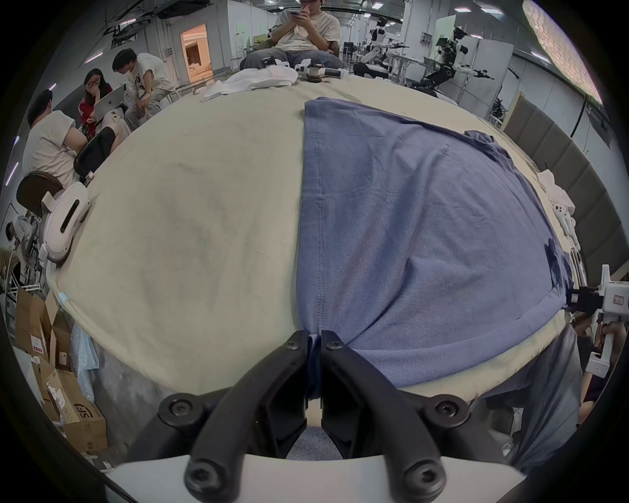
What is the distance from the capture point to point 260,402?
4.9 cm

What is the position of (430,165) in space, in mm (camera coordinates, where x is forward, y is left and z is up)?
(224, -173, 130)

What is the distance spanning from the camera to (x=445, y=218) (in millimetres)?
194

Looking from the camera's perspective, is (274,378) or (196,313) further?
(196,313)

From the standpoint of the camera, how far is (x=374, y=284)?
0.156 meters

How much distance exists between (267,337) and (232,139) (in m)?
0.293

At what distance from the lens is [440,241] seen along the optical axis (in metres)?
0.181

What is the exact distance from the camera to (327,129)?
0.258 metres

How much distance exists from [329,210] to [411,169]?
143 millimetres

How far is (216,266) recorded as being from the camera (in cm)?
15.2

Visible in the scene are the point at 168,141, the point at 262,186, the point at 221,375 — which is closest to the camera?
the point at 221,375

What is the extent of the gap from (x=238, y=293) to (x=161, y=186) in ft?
0.699

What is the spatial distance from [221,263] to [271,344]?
8.3 cm

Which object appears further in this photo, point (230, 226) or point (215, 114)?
point (215, 114)

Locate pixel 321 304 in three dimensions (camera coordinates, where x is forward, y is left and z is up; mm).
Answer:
(142, -5, -41)

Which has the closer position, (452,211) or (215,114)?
(452,211)

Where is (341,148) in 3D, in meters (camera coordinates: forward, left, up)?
(0.231, -0.036, 0.144)

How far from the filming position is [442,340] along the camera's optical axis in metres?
0.142

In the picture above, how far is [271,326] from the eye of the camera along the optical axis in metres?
0.136

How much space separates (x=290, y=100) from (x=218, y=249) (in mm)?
402

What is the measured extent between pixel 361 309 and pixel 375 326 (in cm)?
1.9

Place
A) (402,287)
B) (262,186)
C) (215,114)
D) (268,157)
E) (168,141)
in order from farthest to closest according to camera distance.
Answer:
1. (215,114)
2. (168,141)
3. (268,157)
4. (262,186)
5. (402,287)

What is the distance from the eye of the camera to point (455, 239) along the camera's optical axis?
0.184 meters
